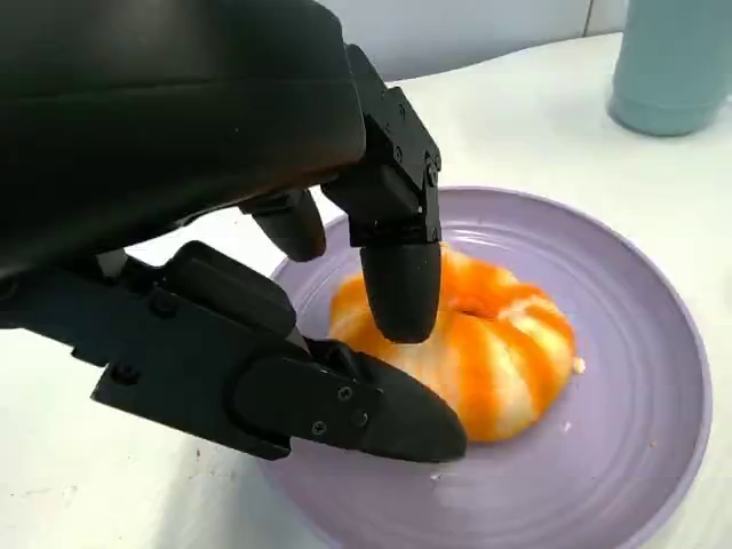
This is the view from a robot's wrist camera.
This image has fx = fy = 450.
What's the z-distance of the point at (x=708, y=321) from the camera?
0.218 m

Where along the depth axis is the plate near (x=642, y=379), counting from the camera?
0.194 m

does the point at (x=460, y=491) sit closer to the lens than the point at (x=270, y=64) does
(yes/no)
no

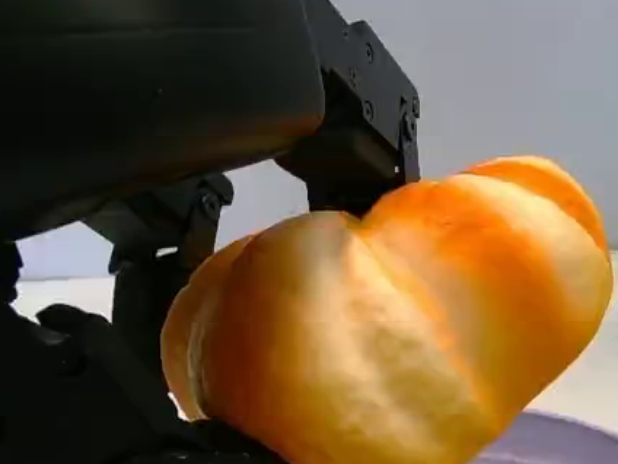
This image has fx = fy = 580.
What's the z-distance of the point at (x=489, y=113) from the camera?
0.418 m

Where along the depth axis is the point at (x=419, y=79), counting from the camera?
0.413 m

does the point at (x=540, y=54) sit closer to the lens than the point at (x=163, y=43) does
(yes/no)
no

